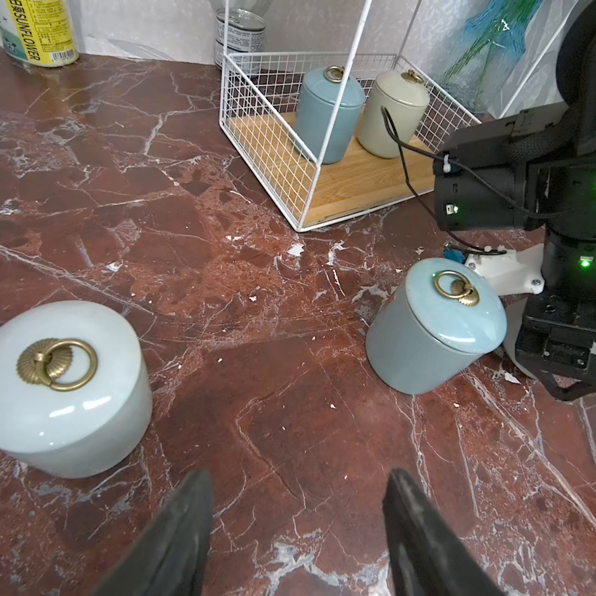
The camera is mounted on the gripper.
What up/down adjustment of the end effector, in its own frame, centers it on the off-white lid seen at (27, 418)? Down 2.3 cm
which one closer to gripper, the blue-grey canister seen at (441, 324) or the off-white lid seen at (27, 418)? The off-white lid
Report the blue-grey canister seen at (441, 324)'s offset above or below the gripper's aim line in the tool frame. Down 3.2 cm
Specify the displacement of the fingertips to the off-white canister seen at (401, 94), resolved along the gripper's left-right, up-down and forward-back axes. Right 12.9 cm / up 11.1 cm / forward 41.4 cm
